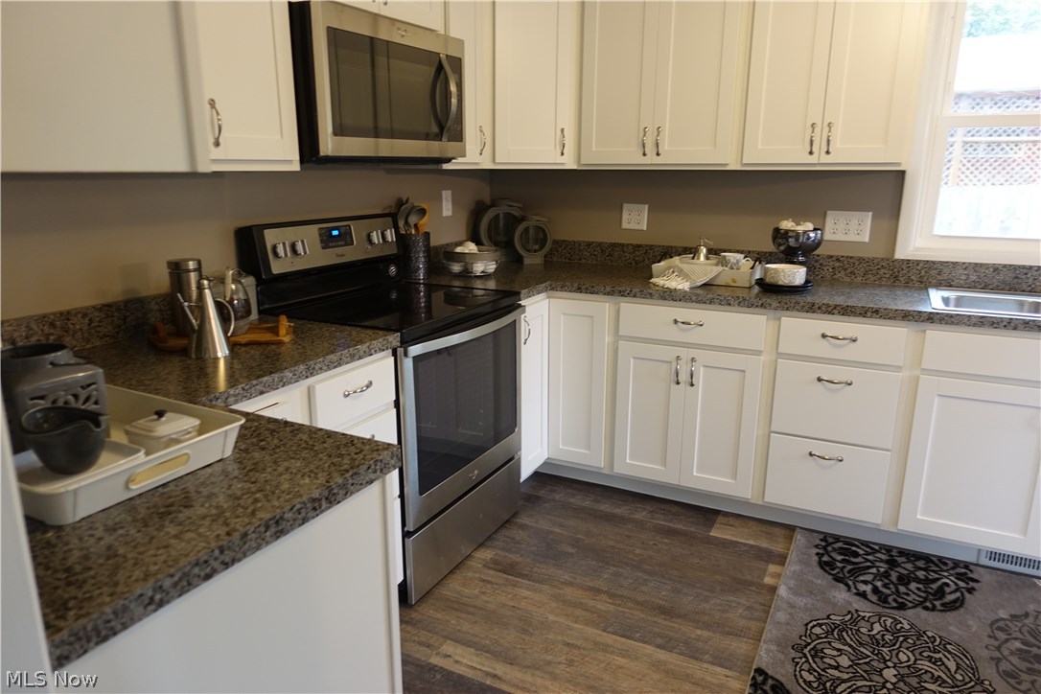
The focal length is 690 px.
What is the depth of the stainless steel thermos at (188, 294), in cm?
190.1
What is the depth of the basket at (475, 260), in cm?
315.1
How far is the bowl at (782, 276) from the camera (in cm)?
269.5
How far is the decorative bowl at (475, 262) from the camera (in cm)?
315.1
